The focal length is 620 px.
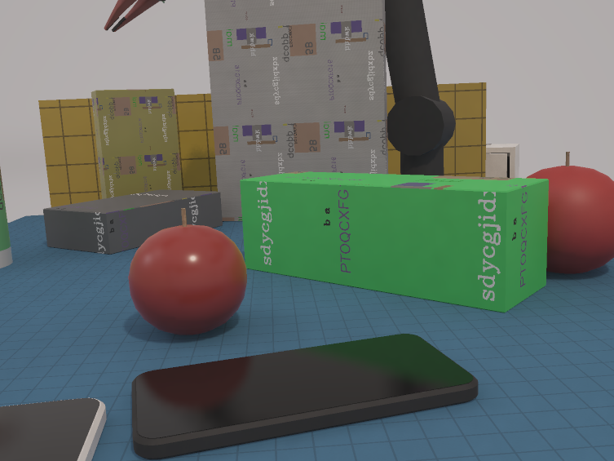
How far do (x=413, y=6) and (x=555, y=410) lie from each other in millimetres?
597

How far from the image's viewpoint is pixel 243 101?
2.339 feet

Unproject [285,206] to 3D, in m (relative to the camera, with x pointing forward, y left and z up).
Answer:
(0.464, 0.016, 0.018)

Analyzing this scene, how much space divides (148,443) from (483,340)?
182 millimetres

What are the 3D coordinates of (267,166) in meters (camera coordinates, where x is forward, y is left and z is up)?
(0.722, 0.046, 0.074)

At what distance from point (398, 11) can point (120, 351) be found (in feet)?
1.834

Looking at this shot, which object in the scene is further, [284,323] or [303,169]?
[303,169]

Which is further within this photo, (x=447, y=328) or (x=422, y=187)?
(x=422, y=187)

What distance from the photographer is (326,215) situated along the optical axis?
1.445 ft

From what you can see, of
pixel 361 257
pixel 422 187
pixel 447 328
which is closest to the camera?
pixel 447 328

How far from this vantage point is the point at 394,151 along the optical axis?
3.359 feet

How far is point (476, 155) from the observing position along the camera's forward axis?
1.033m

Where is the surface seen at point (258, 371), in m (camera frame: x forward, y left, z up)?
(0.277, 0.022, -0.063)

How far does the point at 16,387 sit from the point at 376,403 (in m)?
0.171

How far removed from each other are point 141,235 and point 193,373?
358 millimetres

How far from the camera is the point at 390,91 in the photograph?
3.301 feet

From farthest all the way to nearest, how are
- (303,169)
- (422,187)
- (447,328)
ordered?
(303,169) → (422,187) → (447,328)

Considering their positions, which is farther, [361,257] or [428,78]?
[428,78]

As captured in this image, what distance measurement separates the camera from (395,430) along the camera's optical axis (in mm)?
237

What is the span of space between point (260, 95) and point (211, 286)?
0.422 m

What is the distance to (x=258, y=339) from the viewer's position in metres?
0.342

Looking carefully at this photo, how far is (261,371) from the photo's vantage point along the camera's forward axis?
0.277 m

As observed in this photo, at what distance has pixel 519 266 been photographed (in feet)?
1.239
